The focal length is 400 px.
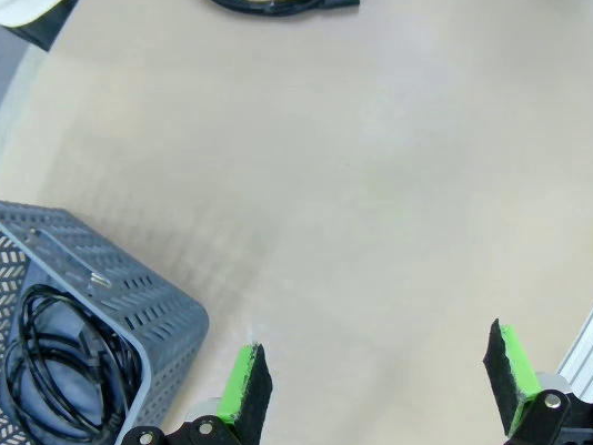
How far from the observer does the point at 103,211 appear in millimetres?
347

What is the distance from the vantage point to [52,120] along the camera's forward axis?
1.172 feet

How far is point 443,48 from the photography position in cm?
30.2

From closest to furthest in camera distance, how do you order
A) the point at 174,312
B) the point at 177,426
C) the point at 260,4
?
the point at 174,312
the point at 260,4
the point at 177,426

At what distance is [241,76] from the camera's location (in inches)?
12.88

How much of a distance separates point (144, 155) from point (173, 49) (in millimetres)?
102

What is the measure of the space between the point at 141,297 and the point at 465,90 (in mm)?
300

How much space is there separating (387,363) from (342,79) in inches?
9.26

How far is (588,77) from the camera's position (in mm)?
282

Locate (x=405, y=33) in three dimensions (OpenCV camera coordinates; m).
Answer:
(0.092, -0.159, 0.307)

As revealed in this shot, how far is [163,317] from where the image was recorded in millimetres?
263

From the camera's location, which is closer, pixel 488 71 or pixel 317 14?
pixel 488 71

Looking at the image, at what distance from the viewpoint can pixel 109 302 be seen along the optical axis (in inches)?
9.22

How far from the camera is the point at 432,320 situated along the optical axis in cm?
30.6

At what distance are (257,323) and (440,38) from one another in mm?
286

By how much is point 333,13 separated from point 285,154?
13.2 centimetres

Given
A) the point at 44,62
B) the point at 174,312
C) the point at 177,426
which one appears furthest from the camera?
the point at 44,62

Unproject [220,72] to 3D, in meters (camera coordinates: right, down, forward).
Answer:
(-0.065, -0.130, 0.330)

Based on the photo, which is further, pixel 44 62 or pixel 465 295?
pixel 44 62

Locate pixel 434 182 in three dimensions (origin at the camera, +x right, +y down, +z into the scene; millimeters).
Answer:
(109, -32, 305)

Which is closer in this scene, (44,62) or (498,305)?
(498,305)

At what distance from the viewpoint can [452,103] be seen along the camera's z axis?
302mm

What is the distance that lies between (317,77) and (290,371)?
9.66 inches
